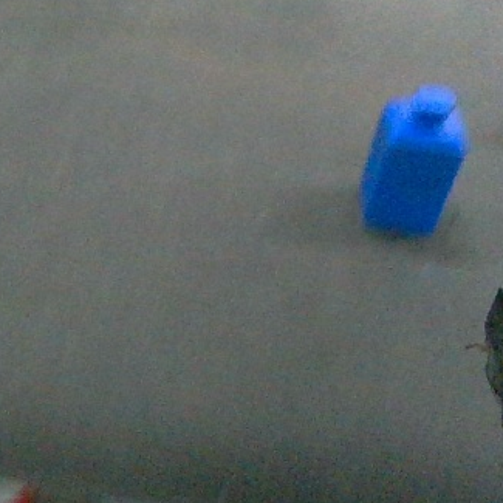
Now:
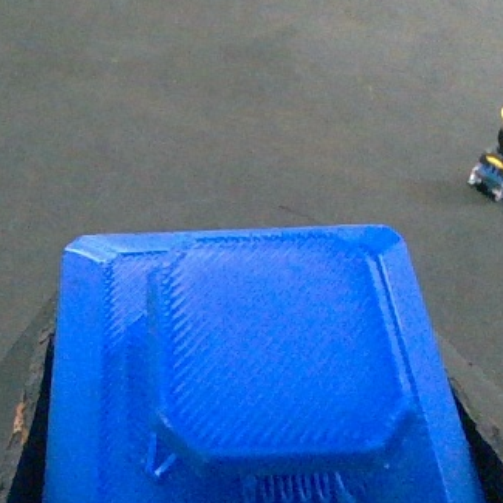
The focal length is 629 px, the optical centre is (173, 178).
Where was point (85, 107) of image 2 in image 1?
[122, 63]
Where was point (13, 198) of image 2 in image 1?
[53, 149]
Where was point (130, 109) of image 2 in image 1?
[169, 64]
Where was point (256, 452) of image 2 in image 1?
out of view
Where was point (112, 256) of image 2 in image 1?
moved
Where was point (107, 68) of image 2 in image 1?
[141, 27]
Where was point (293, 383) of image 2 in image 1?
moved
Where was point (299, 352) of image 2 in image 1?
moved
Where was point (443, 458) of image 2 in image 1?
on the gripper
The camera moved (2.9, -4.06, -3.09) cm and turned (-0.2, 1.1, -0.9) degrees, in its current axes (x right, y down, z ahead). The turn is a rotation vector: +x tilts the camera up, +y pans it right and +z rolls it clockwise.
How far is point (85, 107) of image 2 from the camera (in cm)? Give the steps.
Same point in image 1: (122, 63)
Lens distortion: small
With the camera's turn undone = (122, 63) rotated by (0.2, -1.1, 0.9) degrees = (112, 60)
Shift in y = 60 - 107 = -47 px
Pixels from centre = 60 - 178 = -118 px
Depth = (focal length * move down - pixels from centre * move ahead) / shift = (629 * (-4.06) - (-118) * (-3.09)) / (-47) = (-2553.74 - 364.62) / (-47) = -2918.36 / (-47) = 62.1 cm
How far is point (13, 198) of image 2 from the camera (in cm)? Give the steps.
Same point in image 1: (53, 149)
Lens distortion: small
With the camera's turn undone = (53, 149) rotated by (0.2, -1.1, 0.9) degrees = (41, 145)
Shift in y = 145 - 198 = -53 px
Pixels from centre = 145 - 178 = -33 px
Depth = (focal length * move down - pixels from centre * move ahead) / shift = (629 * (-4.06) - (-33) * (-3.09)) / (-53) = (-2553.74 - 101.97) / (-53) = -2655.71 / (-53) = 50.1 cm
